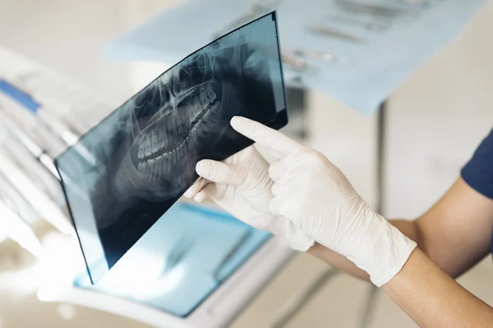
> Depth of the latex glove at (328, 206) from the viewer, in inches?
33.2 inches
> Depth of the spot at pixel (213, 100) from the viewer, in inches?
32.1 inches
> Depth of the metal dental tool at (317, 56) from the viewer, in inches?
43.8 inches
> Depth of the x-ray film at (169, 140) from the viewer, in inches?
31.2 inches
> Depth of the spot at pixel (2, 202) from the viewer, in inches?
37.1 inches
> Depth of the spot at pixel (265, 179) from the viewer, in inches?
35.1 inches
